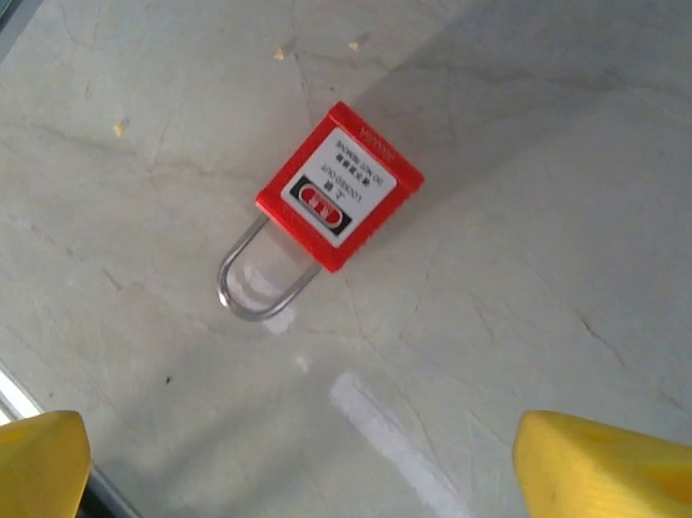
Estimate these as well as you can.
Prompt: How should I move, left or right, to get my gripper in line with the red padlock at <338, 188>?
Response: right

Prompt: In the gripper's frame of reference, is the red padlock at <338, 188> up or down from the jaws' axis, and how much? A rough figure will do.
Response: up: 2 cm

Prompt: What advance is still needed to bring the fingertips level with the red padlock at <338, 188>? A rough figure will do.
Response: 9 cm

